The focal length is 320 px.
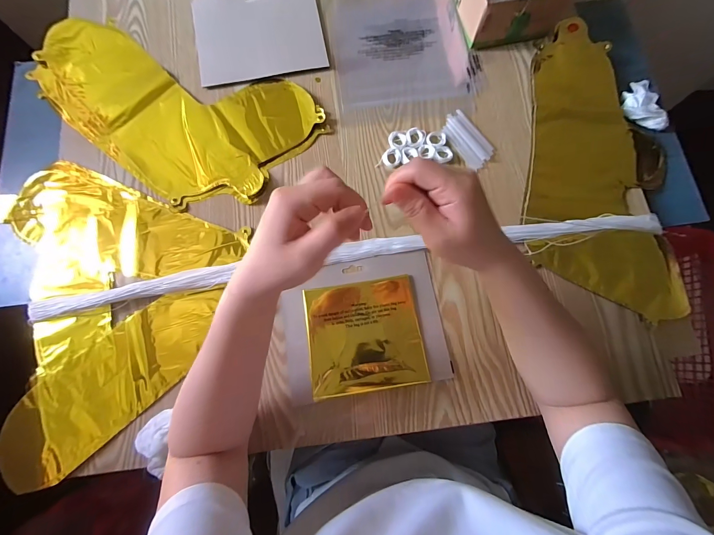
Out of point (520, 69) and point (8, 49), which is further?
point (8, 49)

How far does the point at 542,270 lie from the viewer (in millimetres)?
422

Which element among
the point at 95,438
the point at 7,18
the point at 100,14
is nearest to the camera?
the point at 95,438

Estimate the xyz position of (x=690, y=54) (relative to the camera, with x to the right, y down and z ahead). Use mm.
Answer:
(1067, -681, 1031)

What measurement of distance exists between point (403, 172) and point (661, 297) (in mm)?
415

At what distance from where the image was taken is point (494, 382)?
15.41 inches

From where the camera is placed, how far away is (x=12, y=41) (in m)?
0.767

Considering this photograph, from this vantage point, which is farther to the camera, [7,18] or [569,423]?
[7,18]

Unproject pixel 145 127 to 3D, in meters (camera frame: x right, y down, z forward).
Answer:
(-0.311, -0.206, 0.475)

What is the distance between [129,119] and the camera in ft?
1.574

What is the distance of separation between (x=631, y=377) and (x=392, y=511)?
0.333m

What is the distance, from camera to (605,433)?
27.7 cm

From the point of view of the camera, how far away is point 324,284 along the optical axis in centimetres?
42.0

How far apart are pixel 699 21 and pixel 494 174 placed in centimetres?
115.4

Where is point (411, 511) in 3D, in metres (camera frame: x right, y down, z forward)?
(0.047, 0.213, 0.281)

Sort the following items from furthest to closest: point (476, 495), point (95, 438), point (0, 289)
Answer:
1. point (0, 289)
2. point (95, 438)
3. point (476, 495)

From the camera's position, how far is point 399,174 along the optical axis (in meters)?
0.224

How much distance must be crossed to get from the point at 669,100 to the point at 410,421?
150.8 centimetres

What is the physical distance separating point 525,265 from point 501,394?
19.8 centimetres

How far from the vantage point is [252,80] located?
497mm

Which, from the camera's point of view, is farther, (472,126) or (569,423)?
(472,126)

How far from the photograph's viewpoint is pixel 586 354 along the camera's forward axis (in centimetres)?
30.5

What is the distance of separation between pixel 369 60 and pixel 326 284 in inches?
14.06
